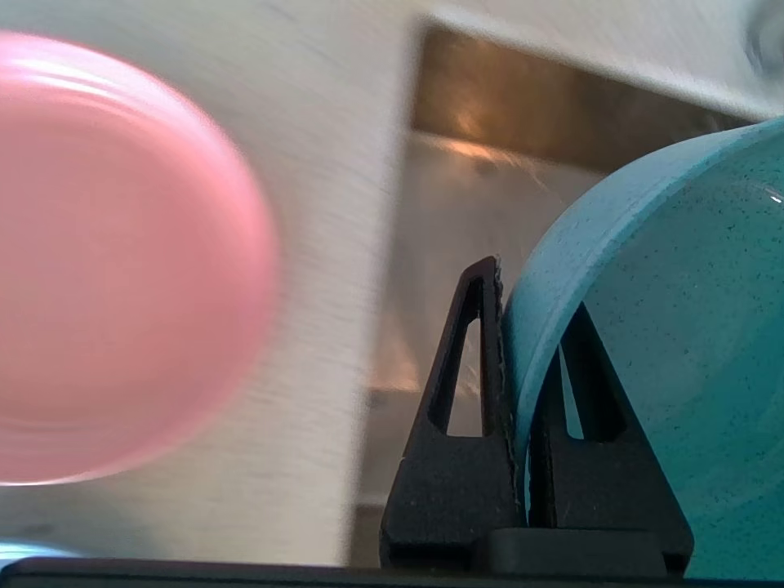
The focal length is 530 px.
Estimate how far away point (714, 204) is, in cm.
14.0
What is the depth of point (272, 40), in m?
0.301
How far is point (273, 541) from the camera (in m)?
0.302
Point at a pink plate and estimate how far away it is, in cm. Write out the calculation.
Position in the image: (81, 260)
Edge pixels: (105, 55), (105, 475)
Apparent size = 475 - 55 = 420 px
Actual size: about 20.3 cm
Distance = focal length * actual size / apparent size = 530 * 20.3 / 420 = 25.6 cm
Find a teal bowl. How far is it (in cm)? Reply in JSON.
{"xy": [750, 350], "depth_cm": 15.9}
